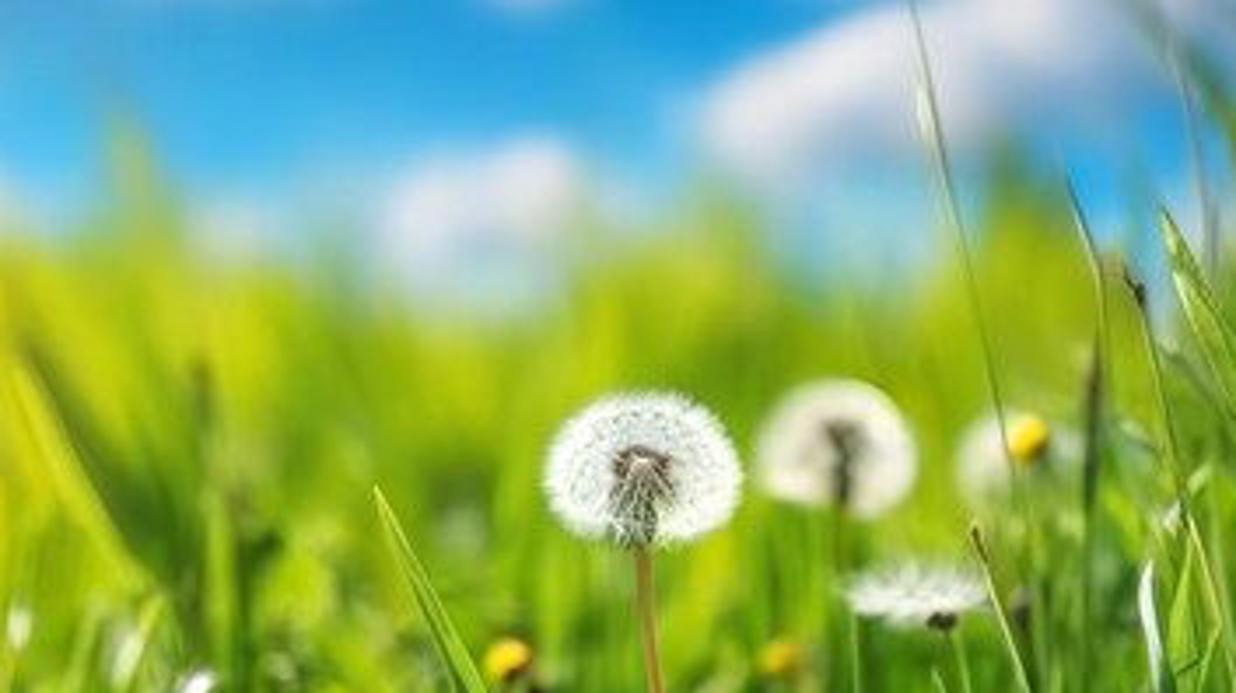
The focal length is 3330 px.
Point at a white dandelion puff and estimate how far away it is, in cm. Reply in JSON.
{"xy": [642, 470], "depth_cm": 73.8}
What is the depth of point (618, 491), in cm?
73.9
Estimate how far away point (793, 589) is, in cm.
108.0
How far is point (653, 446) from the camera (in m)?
0.746
